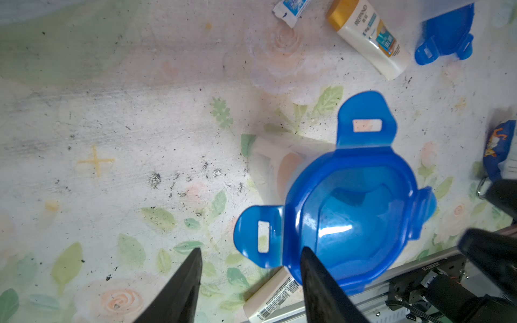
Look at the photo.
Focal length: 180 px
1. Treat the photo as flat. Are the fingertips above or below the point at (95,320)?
Above
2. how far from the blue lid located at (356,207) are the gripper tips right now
Approx. 6.4 centimeters
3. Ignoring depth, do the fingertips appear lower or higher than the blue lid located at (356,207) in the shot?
Lower
